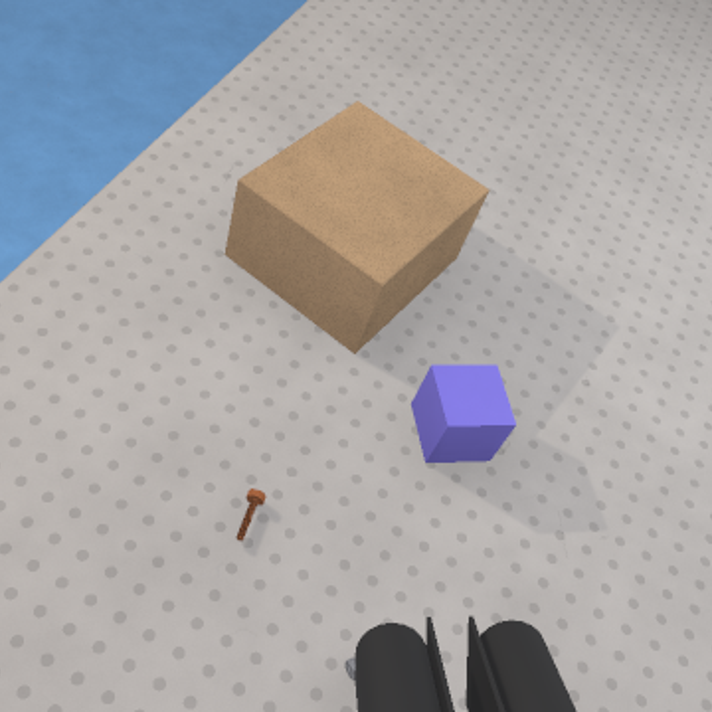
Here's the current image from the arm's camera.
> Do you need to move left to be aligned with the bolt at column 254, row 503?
Yes
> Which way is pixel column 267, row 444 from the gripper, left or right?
Left
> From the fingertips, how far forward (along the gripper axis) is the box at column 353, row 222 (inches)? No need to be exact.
16 inches
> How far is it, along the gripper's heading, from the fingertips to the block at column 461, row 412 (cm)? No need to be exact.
35 centimeters
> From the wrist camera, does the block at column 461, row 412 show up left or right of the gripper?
Right
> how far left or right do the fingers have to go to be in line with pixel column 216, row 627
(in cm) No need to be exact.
6 centimeters left
